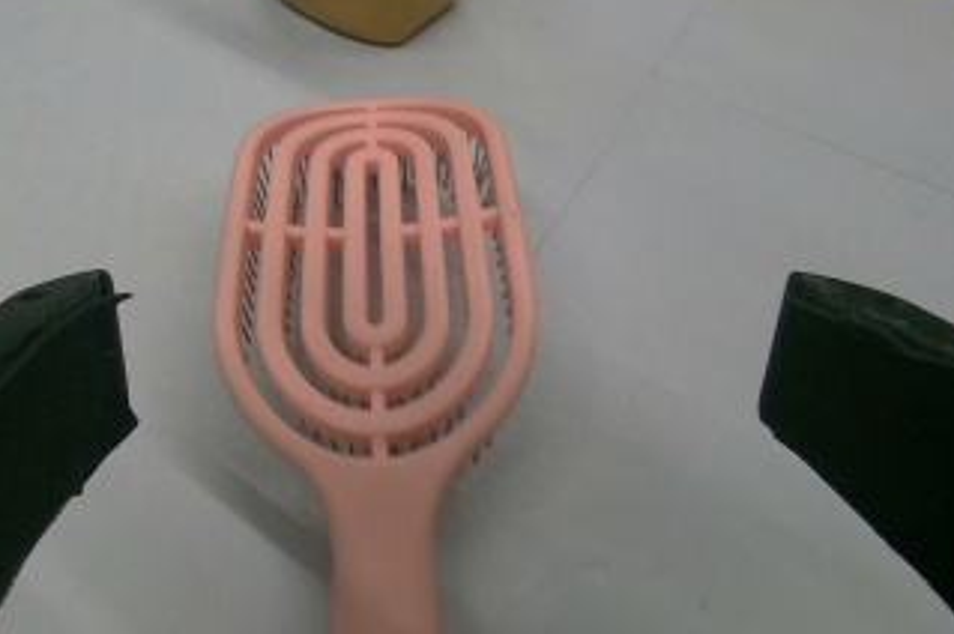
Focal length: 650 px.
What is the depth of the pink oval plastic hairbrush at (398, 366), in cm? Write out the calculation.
Physical size: about 6.5 cm
Edge pixels: (222, 366), (527, 366)
Apparent size = 527 - 222 = 305 px
Depth = focal length * physical size / apparent size = 650 * 6.5 / 305 = 13.9 cm
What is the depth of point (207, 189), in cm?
21.0
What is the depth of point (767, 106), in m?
0.244
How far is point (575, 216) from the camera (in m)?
0.209
